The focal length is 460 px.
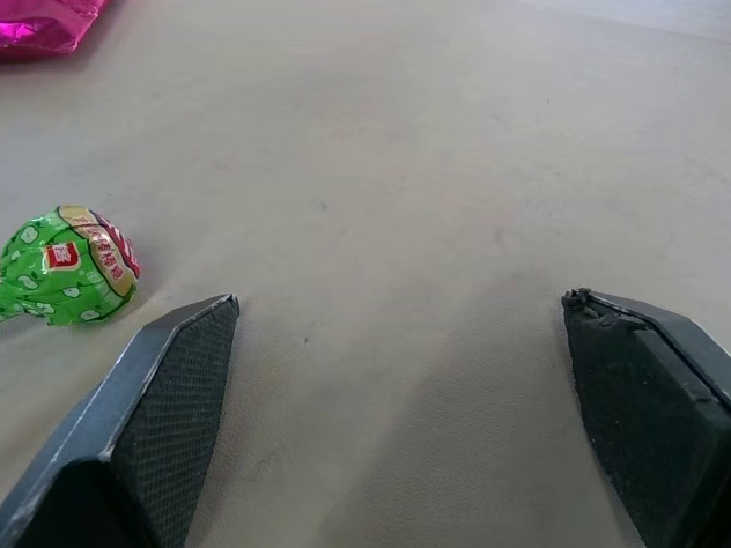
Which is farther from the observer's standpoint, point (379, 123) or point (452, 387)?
point (379, 123)

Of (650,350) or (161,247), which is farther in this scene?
(161,247)

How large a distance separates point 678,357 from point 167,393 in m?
0.075

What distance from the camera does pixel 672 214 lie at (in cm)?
12.5

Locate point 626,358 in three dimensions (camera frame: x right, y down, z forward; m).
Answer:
(0.042, 0.014, 0.074)

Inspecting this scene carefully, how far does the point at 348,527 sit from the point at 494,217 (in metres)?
0.084

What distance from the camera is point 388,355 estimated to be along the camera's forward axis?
10.0 cm

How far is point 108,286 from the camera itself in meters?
0.103

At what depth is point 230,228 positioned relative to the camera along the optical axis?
4.89 inches

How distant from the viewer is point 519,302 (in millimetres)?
108

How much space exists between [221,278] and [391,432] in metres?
0.057

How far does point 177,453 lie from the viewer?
0.068 meters

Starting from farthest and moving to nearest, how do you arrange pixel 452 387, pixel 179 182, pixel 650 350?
pixel 179 182 → pixel 452 387 → pixel 650 350

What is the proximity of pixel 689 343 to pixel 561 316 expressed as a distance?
0.039 meters

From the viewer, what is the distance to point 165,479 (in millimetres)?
64

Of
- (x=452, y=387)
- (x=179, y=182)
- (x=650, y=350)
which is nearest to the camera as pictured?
(x=650, y=350)

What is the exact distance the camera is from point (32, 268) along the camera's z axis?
0.095 meters

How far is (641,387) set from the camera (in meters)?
0.070

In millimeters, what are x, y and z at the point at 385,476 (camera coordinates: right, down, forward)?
(4, 38, 85)

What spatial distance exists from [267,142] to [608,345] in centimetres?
11.2

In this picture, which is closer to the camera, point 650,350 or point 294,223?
point 650,350

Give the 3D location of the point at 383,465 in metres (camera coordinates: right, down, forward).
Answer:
(0.003, 0.036, 0.086)

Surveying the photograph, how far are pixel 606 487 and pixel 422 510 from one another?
0.034m
